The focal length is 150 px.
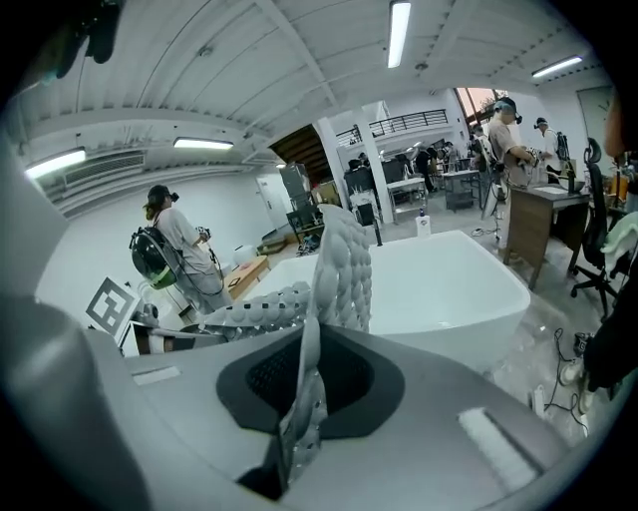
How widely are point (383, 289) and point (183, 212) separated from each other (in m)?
3.669

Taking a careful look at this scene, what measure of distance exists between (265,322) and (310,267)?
3.254ft

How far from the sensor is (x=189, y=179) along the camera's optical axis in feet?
8.257

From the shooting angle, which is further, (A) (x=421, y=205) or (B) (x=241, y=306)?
(A) (x=421, y=205)

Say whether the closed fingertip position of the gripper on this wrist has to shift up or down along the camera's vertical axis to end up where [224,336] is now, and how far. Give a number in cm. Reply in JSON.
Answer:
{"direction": "down", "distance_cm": 7.0}

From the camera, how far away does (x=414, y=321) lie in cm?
85.1

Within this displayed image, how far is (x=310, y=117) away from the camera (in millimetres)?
2468

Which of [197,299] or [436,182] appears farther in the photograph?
[436,182]

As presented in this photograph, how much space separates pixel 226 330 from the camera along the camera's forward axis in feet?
0.626

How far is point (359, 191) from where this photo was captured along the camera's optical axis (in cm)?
288.5

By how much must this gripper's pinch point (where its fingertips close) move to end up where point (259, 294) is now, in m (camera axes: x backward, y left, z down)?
(-0.913, 0.410, 0.245)

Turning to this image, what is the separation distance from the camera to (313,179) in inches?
175.02

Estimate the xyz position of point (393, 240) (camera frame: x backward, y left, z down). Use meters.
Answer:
(-2.285, -1.207, -0.211)

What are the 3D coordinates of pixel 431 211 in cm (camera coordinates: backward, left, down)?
(-276.5, -243.7, -90.8)

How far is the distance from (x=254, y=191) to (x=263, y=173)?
37.17 inches

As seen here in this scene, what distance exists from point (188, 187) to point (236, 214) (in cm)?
141.0

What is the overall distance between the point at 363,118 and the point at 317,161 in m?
1.985

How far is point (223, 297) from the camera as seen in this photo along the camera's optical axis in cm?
123.4

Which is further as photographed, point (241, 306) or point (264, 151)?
point (264, 151)

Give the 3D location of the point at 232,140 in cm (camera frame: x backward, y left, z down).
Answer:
(-246.4, 177.4, -234.6)

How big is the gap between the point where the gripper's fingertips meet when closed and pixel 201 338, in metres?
0.165

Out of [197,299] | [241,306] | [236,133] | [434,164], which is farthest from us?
[434,164]

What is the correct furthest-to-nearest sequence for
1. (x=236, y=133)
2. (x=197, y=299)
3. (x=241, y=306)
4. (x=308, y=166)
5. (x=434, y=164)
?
1. (x=308, y=166)
2. (x=434, y=164)
3. (x=236, y=133)
4. (x=197, y=299)
5. (x=241, y=306)

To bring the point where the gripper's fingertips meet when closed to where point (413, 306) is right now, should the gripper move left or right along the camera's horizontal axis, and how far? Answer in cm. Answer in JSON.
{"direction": "right", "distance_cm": 64.6}

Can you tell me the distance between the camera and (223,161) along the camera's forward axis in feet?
10.188

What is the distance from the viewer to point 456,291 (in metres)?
0.708

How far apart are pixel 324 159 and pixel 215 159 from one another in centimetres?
289.6
